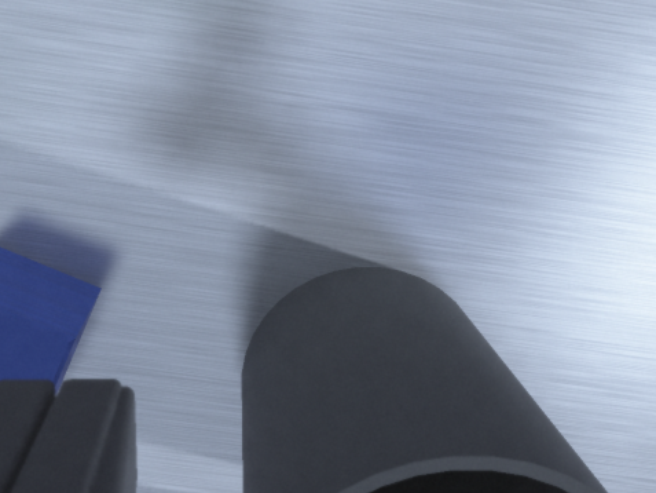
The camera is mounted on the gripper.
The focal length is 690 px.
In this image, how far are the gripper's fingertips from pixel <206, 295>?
Around 13.0 centimetres, I'd say.
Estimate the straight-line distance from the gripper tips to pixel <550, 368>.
19.7 centimetres away.
